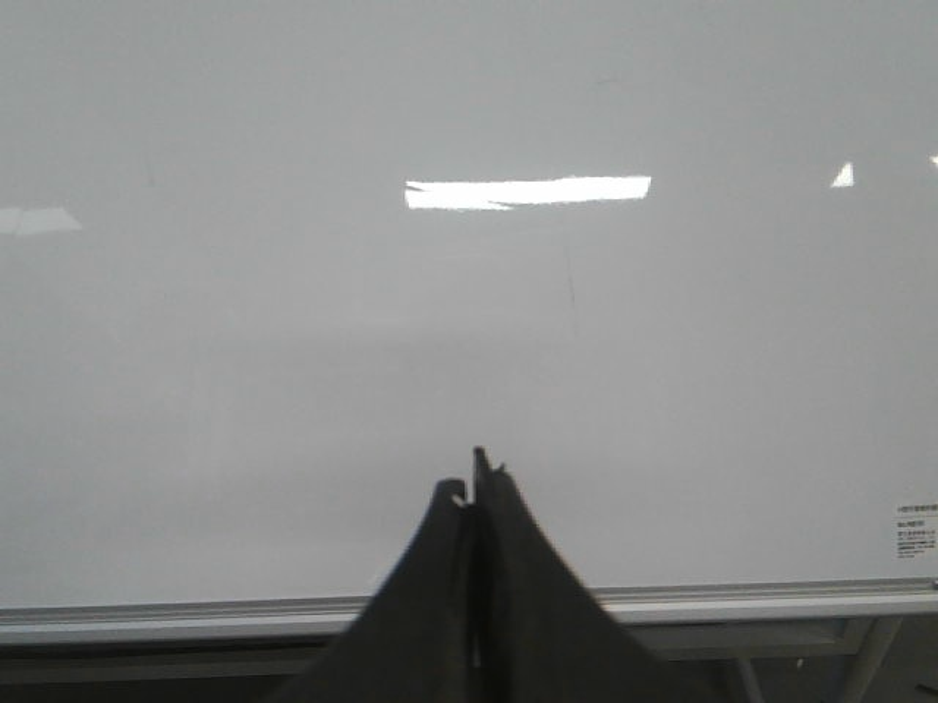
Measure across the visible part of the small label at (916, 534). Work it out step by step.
Physical size ≈ 2.7 cm
Opposite edges: (916, 504), (916, 557)
Size in the image = 557 − 504 = 53 px
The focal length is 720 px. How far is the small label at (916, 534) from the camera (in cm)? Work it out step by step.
Distance = focal length × physical size ÷ size in the image = 720 × 2.7 ÷ 53 = 36.7 cm
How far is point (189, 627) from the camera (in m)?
0.368
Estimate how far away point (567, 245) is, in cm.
34.4
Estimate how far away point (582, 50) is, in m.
0.338
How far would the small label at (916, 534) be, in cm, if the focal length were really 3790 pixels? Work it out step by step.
Distance = focal length × physical size ÷ size in the image = 3790 × 2.7 ÷ 53 = 193.1 cm
